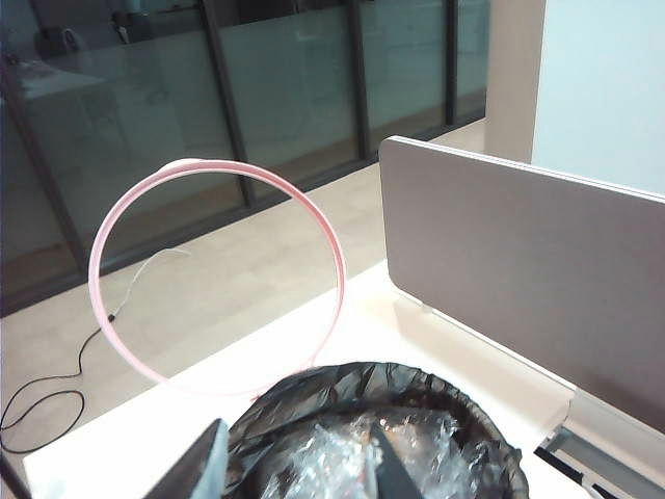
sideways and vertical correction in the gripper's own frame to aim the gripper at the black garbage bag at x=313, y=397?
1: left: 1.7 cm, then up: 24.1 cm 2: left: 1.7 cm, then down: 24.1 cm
2
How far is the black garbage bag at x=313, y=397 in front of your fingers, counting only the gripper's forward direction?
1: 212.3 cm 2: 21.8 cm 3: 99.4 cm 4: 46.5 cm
2
